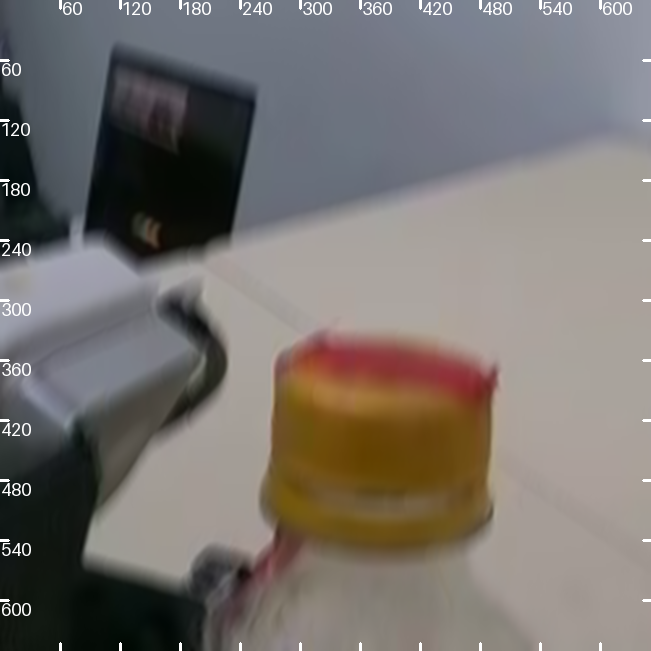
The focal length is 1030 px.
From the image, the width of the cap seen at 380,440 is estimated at 2.6cm.
